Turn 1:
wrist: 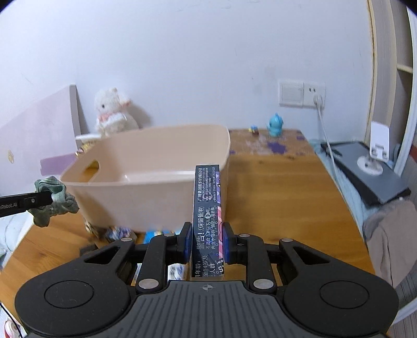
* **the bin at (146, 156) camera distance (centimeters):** 44
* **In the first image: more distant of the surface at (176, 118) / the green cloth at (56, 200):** surface at (176, 118)
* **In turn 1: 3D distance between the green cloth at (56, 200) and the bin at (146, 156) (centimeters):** 26
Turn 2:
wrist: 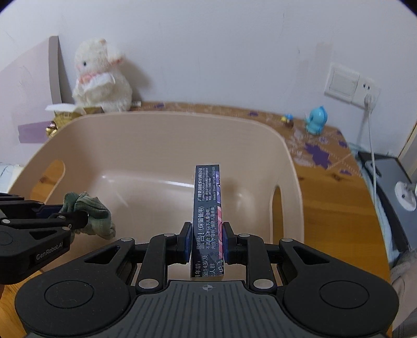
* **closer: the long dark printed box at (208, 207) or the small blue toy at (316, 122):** long dark printed box
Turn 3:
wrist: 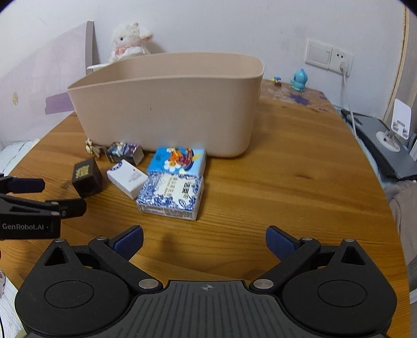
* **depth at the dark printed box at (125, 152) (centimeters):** 25
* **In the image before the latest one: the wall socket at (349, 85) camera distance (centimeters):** 35
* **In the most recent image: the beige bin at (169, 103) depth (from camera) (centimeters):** 20
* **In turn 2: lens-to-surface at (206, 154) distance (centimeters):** 25
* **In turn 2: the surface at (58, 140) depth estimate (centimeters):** 21
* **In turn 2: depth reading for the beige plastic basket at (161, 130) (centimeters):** 24
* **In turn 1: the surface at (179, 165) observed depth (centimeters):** 44
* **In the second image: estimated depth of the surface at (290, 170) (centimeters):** 16
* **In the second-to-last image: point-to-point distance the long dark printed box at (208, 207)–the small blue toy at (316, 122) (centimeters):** 39
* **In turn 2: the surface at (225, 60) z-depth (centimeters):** 40
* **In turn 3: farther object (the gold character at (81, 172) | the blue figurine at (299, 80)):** blue figurine
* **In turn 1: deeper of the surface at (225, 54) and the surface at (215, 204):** surface at (225, 54)
